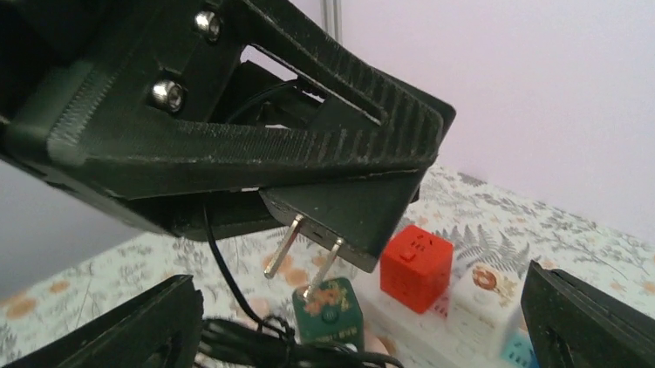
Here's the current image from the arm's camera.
Query: Quick check: is the plug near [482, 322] more than 40 cm away from the fingertips on the gripper, as the crow flies?
A) Yes B) No
Result: B
Query: Do your fingertips sit right of the red cube socket?
A) Yes B) No
Result: B
Query: To get the plug onto the red cube socket, is the required image direction down or up?
A) up B) down
Result: A
